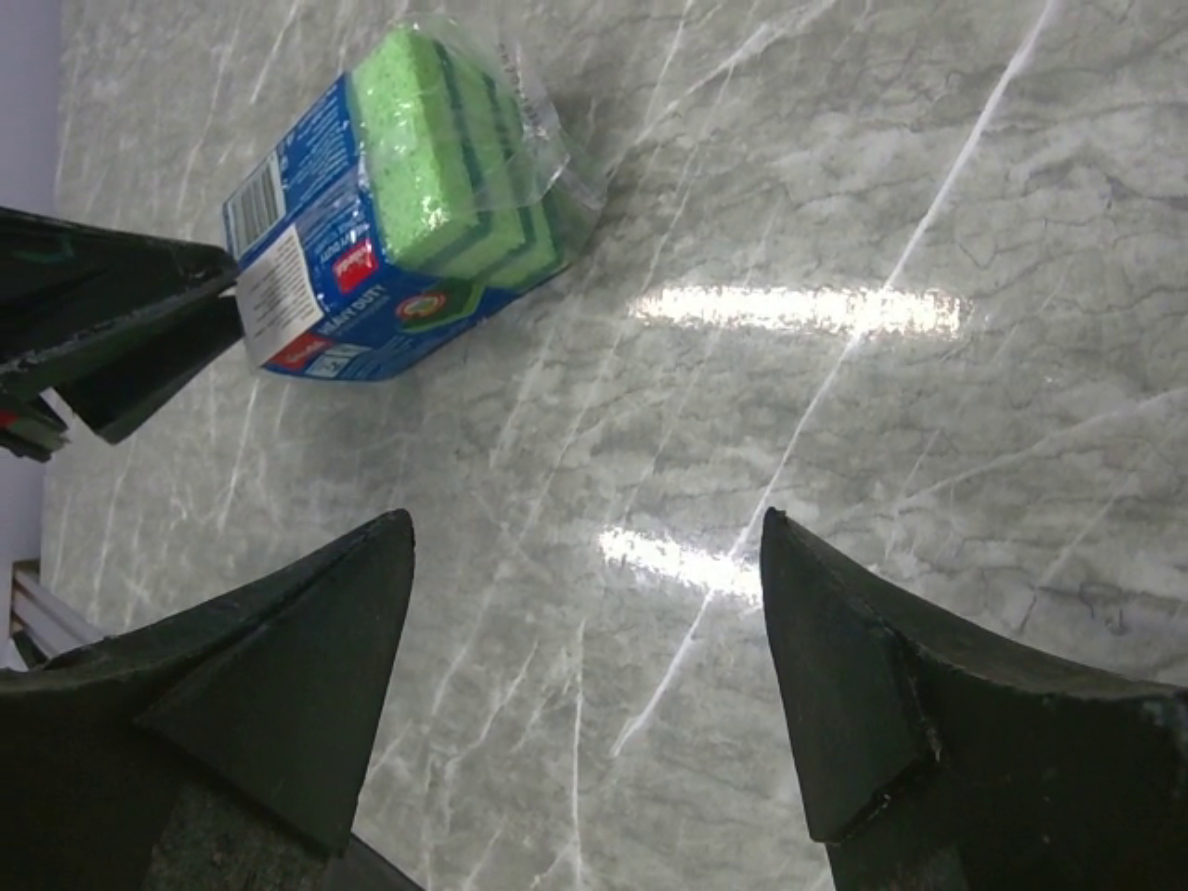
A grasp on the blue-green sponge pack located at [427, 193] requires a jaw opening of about 9.3cm.
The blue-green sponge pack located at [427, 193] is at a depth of 22.1cm.
